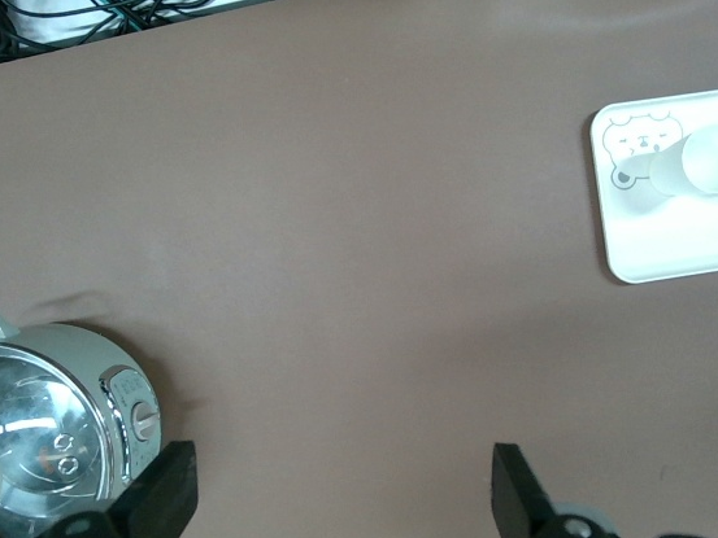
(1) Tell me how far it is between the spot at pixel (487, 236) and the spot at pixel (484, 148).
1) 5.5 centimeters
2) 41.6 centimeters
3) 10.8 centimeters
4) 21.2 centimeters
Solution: 3
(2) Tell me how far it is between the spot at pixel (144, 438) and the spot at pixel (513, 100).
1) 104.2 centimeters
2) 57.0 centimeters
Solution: 2
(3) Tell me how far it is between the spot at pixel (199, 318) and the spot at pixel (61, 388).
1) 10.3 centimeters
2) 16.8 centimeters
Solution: 2
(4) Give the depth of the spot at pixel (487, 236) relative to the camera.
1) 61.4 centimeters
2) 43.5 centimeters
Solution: 1
